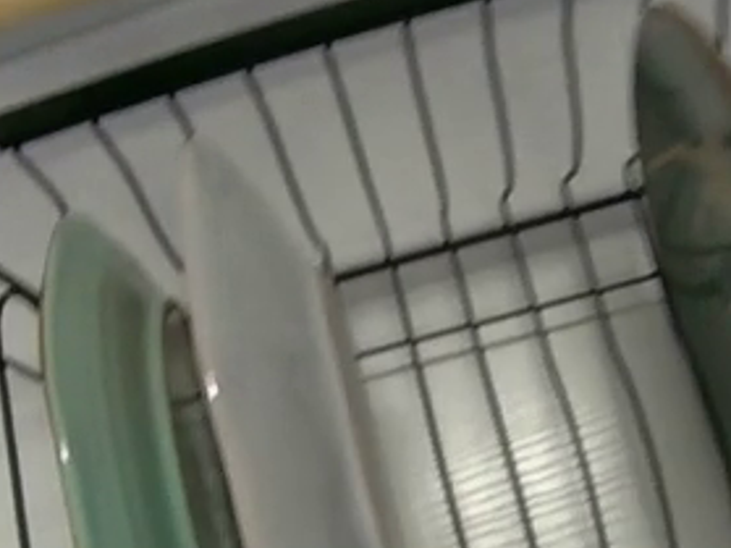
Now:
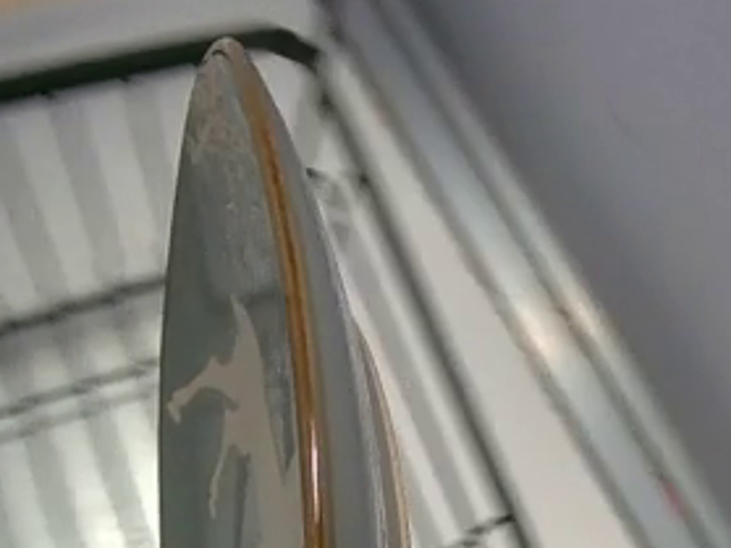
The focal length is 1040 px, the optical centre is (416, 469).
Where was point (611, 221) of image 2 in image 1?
out of view
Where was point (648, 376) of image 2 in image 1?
out of view
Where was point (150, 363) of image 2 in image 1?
[596, 272]
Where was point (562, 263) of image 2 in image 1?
out of view
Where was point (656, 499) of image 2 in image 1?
out of view
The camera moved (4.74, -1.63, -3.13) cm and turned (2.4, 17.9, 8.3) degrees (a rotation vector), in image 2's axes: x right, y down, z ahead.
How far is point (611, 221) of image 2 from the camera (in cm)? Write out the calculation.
In image 1: out of view, so can't triangulate
Depth: about 49.1 cm
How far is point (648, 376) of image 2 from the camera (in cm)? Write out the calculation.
In image 1: out of view, so can't triangulate
Depth: about 52.2 cm
